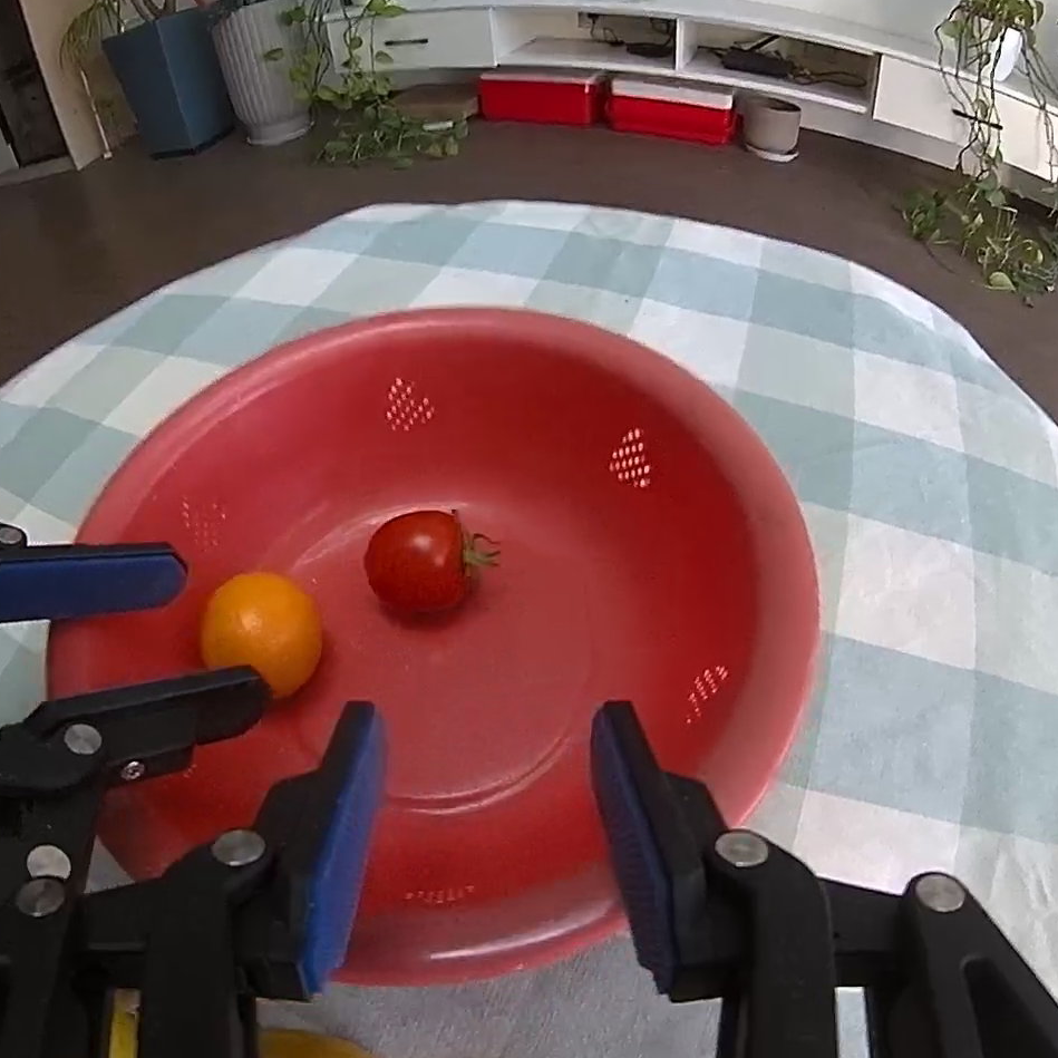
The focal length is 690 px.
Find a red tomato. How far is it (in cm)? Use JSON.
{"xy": [417, 562], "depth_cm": 19.7}
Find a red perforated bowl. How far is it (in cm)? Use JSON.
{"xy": [773, 554], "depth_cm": 14.8}
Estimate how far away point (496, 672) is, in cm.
19.7
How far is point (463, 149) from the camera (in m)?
1.635
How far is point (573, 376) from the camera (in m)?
0.205
